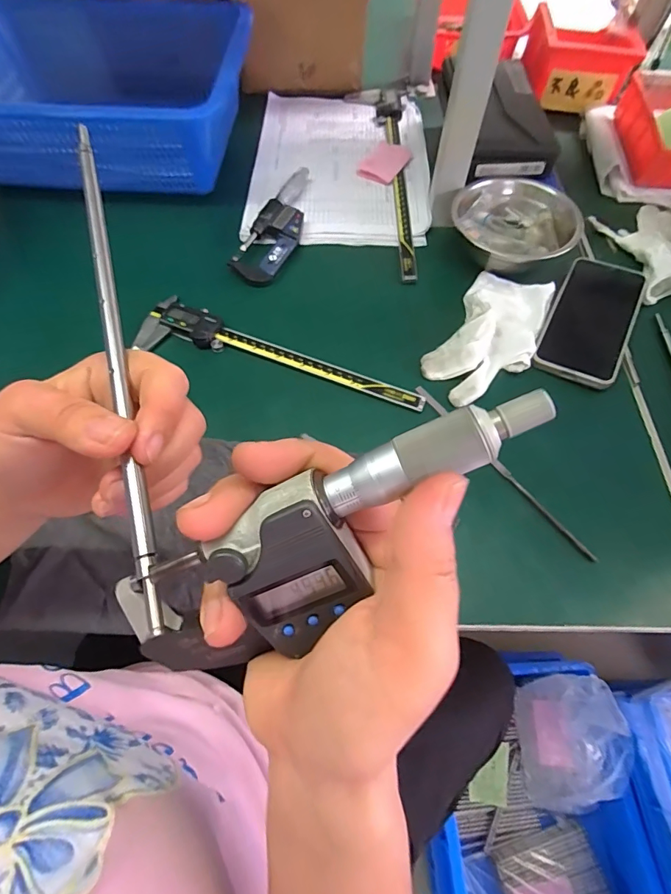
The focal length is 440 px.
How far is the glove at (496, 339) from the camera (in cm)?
43.2
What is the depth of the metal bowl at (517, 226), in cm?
47.9
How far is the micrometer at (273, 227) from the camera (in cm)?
51.3
